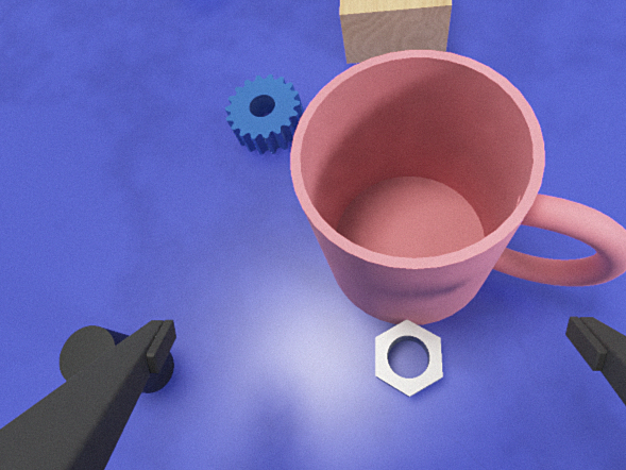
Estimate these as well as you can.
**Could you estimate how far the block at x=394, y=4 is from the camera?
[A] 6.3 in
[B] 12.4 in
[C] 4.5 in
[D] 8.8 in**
[D]

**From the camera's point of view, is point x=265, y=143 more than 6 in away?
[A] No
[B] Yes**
[B]

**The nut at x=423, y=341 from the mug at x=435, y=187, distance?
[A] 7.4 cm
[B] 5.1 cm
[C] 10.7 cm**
[A]

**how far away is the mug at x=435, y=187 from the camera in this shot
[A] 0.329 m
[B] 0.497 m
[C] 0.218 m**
[C]

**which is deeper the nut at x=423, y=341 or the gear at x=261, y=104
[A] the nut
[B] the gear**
[B]

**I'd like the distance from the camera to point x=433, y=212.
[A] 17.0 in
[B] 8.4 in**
[B]

